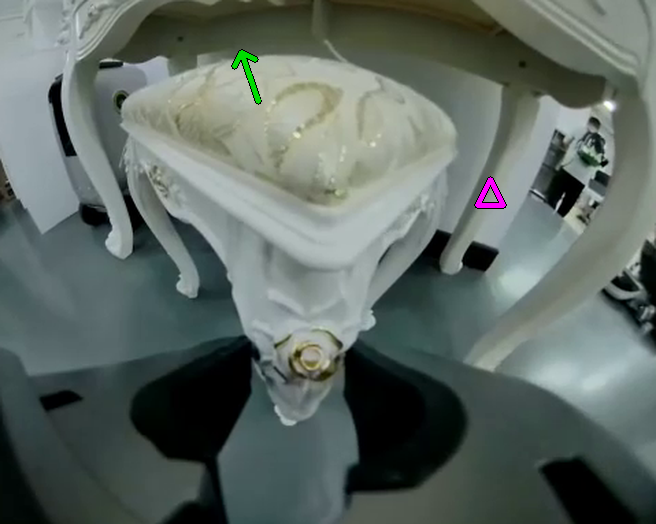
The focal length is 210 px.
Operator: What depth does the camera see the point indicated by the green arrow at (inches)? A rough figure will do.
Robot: 15 inches.
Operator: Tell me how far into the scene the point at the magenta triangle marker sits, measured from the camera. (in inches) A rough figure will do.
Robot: 17 inches.
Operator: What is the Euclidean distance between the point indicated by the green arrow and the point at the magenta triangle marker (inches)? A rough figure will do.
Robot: 30 inches.
